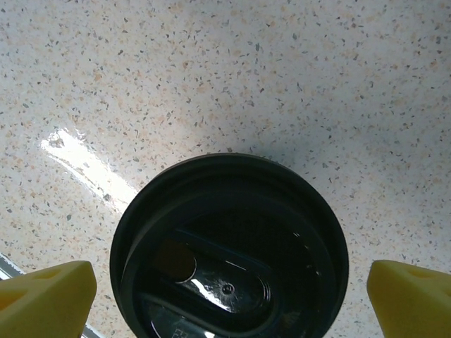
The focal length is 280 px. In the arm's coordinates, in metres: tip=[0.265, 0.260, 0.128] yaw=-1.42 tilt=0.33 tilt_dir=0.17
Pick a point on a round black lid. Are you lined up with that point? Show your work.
Round black lid: at (229, 243)
Spot straight below the gripper: (230, 274)
Error right in the image ≈ 0.000 m
Error up in the image ≈ 0.012 m
Image right, in the arm's axes = (cos(yaw), sin(yaw)) = (cos(-1.42), sin(-1.42)) = (0.150, -0.989)
Image up, in the arm's axes = (-sin(yaw), cos(yaw)) = (0.989, 0.150)
Move = error right × image right + error up × image up = 0.000 × (0.150, -0.989) + 0.012 × (0.989, 0.150) = (0.012, 0.002) m
Target = tip + move = (0.265, 0.260) + (0.012, 0.002) = (0.277, 0.262) m
Length of the move = √(0.012² + 0.002²) = 0.012 m
Lined up (within 0.02 m)? 0.012 < 0.02, so yes
